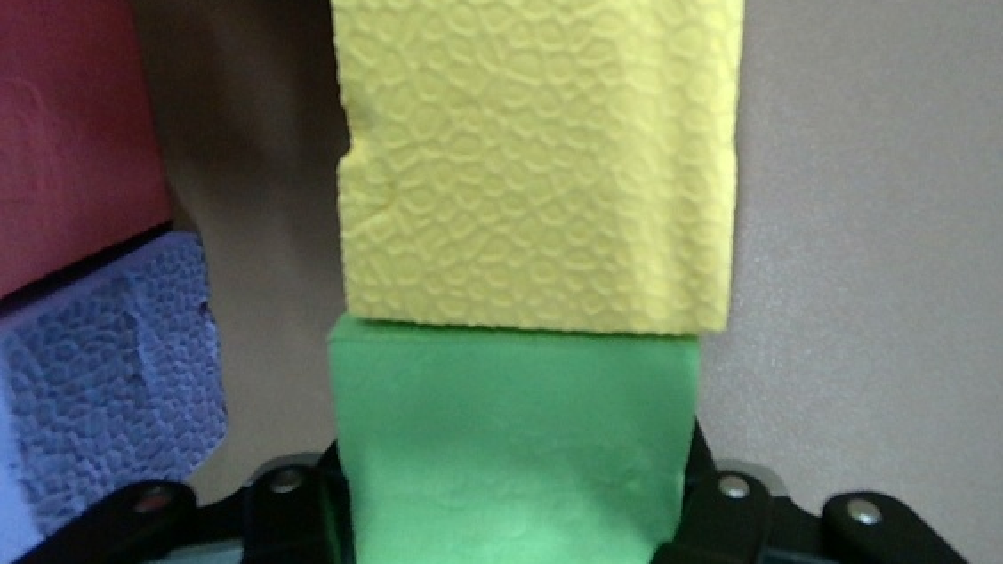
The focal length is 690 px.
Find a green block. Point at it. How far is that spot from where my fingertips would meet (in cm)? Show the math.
Where the fingertips would meet: pixel (531, 442), depth ≈ 16.4 cm
Green block: pixel (513, 461), depth ≈ 11.9 cm
Forward = object depth - fingertip depth = 11.9 - 16.4 = -4.5 cm
Right of the fingertips ≈ 0.0 cm
Down from the fingertips ≈ -1.4 cm
Straight-line distance = √(forward² + right² + down²) = √((-4.5)² + 0.0² + (-1.4)²) = 4.7 cm
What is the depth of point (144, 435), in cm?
15.0
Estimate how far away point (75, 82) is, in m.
0.14
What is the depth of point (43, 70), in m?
0.13
